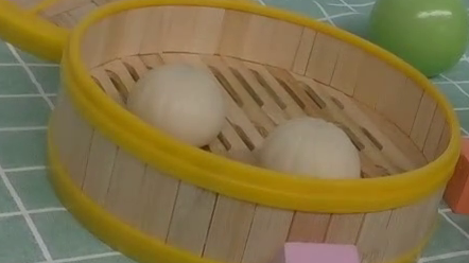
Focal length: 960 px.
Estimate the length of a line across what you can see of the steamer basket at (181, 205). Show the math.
True size ≈ 19.2 cm
Edge pixels: (58, 97), (439, 202)
Size in the image = √((439 − 58)² + (202 − 97)²) = 395 px
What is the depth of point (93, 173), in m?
0.444
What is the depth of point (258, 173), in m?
0.415
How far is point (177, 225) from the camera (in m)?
0.429
